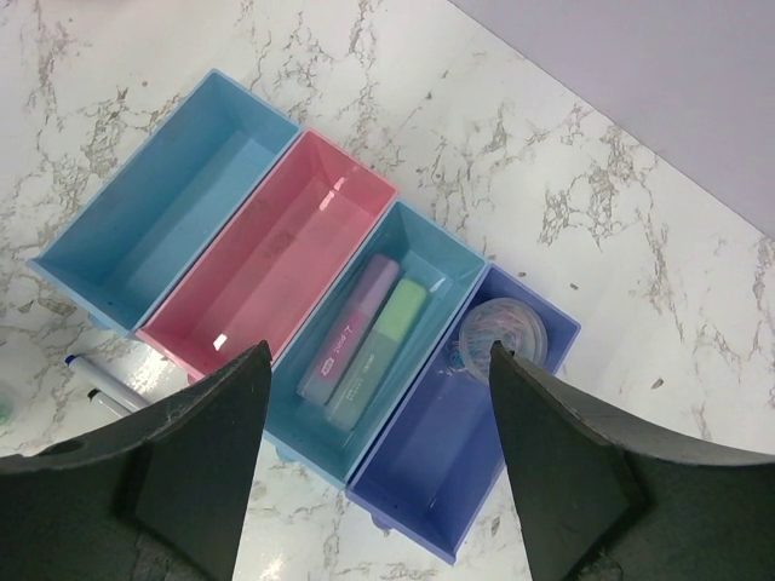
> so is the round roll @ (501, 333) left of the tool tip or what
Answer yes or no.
No
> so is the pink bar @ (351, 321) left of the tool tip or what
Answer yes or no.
Yes
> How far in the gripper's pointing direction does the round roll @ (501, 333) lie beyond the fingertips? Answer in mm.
About 105 millimetres
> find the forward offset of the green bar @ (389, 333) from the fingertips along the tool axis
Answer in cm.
About 11.8 centimetres
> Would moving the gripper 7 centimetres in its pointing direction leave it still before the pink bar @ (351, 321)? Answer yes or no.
Yes
